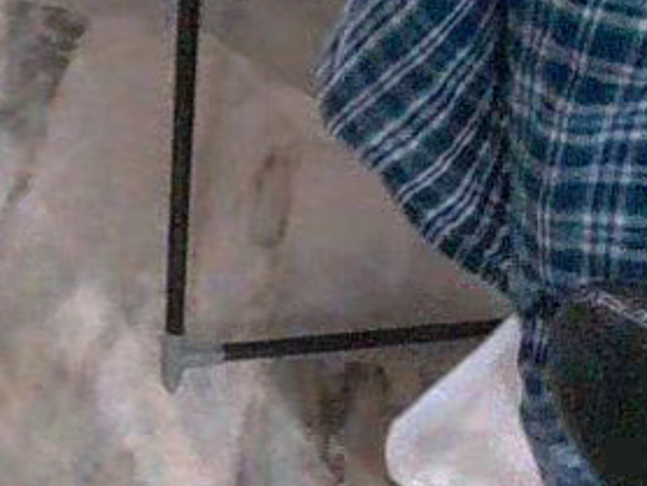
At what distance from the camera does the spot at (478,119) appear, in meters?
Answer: ~0.411 m
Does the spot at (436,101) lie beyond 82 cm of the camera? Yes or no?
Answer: no
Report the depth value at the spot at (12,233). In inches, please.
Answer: ~37.0 in
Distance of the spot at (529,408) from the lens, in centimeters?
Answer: ~45.3 cm
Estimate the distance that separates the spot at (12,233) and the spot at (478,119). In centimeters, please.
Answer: ~65.3 cm
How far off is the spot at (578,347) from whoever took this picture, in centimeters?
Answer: ~10.1 cm
